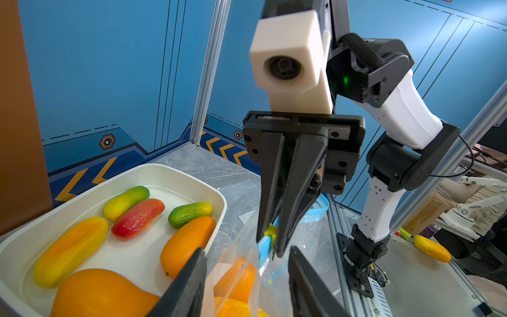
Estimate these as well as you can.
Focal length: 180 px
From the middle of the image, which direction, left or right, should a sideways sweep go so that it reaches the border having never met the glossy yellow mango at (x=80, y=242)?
right
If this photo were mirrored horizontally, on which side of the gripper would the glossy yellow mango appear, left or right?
right
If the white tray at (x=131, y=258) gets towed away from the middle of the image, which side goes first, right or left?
left
